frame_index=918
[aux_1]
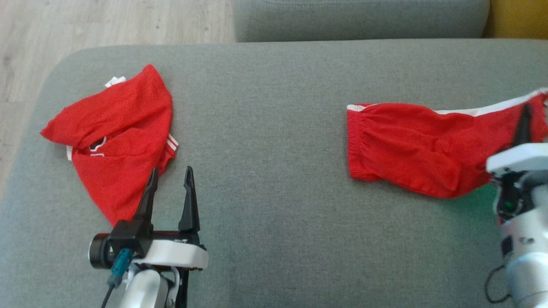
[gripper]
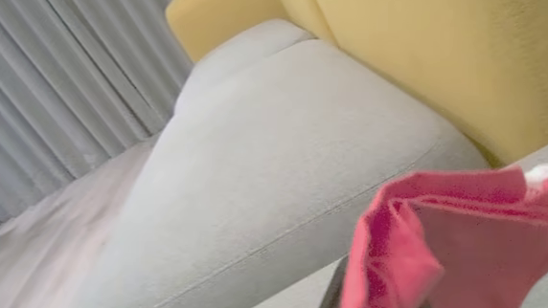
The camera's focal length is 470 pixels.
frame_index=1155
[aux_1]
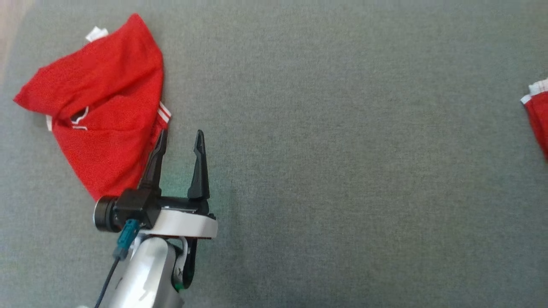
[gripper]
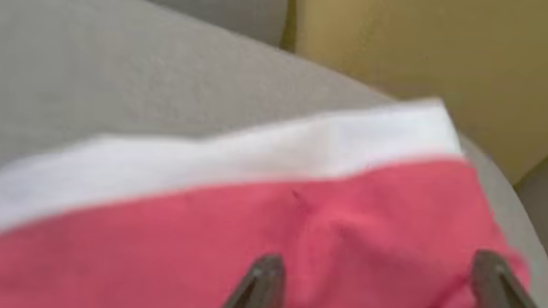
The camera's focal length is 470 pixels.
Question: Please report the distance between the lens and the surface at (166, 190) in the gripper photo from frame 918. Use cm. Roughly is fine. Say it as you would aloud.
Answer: seventy-nine centimetres

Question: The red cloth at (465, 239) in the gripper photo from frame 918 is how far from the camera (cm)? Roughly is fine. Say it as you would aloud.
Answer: eleven centimetres

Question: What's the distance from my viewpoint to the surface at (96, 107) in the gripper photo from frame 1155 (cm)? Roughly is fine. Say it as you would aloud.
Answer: twenty-two centimetres

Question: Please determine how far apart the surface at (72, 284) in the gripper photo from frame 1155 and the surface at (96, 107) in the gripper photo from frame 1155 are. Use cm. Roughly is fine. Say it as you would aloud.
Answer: eight centimetres

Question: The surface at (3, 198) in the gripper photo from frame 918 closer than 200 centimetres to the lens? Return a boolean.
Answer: false

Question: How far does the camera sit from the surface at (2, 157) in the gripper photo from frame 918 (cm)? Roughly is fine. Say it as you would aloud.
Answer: three hundred seventy-three centimetres

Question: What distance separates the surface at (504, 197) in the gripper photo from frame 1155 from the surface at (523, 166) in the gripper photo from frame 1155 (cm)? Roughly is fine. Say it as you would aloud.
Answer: twenty-two centimetres

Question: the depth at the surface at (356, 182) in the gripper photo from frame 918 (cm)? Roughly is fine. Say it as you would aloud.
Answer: fifty-two centimetres

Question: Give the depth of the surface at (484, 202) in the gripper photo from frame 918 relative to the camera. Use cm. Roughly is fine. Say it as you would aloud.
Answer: eleven centimetres

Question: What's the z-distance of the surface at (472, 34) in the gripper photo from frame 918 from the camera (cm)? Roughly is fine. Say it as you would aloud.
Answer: forty-eight centimetres

